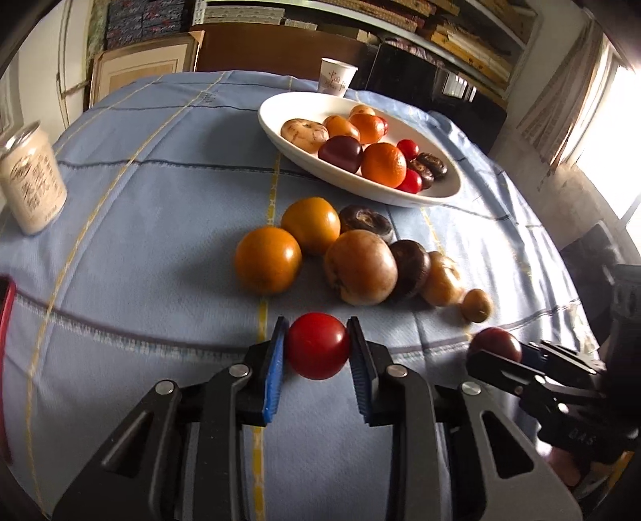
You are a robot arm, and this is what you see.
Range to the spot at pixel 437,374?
137 mm
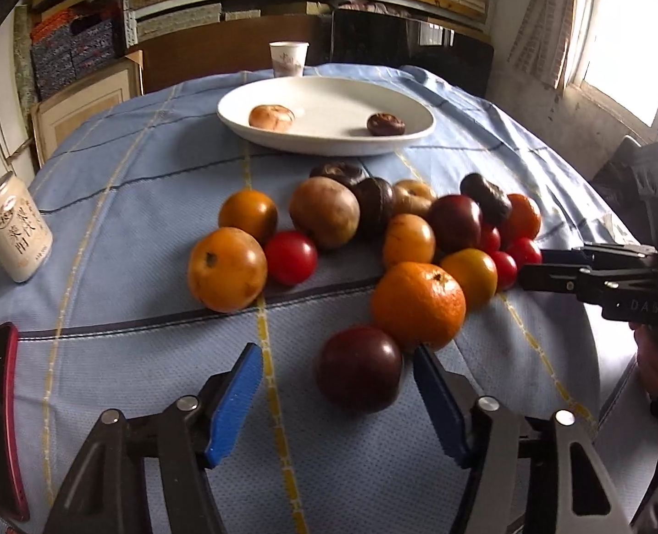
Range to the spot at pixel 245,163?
244 mm
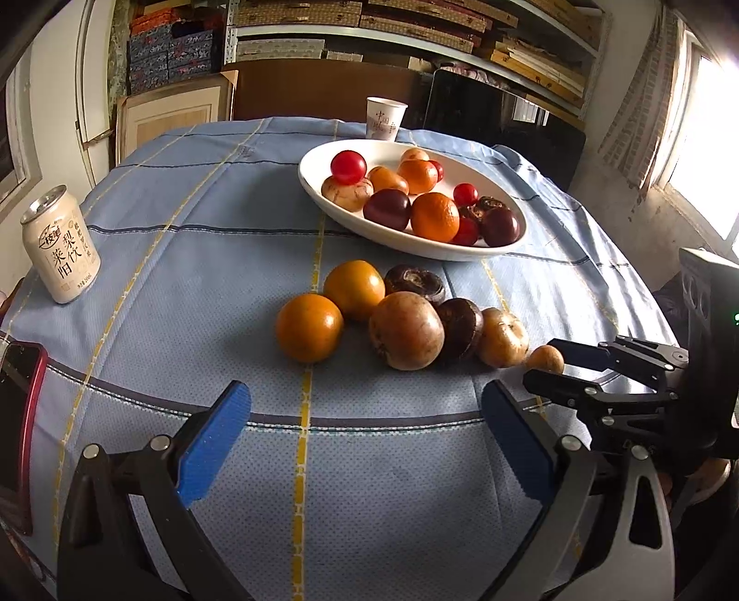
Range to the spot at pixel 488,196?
327 mm
